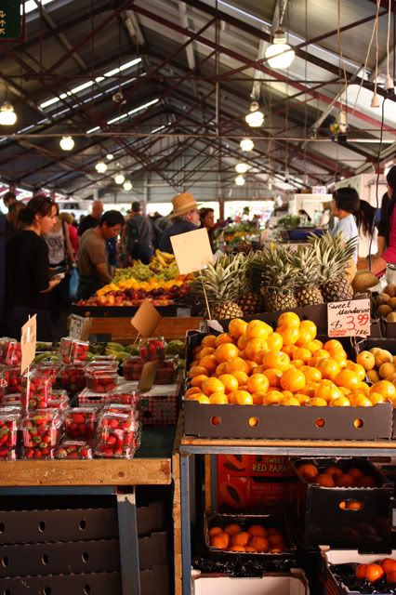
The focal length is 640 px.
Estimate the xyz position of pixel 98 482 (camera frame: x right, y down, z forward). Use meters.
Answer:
(-0.32, 0.59, 2.04)

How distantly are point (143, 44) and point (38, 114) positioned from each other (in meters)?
3.46

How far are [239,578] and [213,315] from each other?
1.15 metres

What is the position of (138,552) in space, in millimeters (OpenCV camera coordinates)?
(-200, 866, 2174)

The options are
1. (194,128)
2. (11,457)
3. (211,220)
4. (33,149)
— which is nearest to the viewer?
(11,457)

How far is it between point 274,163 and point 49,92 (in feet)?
51.7

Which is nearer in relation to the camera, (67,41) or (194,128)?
(67,41)

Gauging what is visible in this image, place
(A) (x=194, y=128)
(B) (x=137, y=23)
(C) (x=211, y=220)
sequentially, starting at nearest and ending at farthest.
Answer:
(C) (x=211, y=220) < (B) (x=137, y=23) < (A) (x=194, y=128)

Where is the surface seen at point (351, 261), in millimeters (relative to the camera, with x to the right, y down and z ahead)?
(764, -178, 3178)

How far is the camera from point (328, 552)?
230 cm

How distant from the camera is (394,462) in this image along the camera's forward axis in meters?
2.81

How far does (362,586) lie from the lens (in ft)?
7.11

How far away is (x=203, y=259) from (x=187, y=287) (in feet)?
9.75

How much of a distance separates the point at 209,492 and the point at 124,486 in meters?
0.87

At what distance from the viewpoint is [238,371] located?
2.21 metres

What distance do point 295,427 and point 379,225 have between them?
3.19 m

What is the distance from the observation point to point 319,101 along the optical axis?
15.0 metres

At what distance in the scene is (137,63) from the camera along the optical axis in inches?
700

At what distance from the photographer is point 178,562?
6.92 ft

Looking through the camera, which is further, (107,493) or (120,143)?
(120,143)

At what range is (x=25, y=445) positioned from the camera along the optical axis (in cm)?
209

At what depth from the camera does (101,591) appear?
2.17m
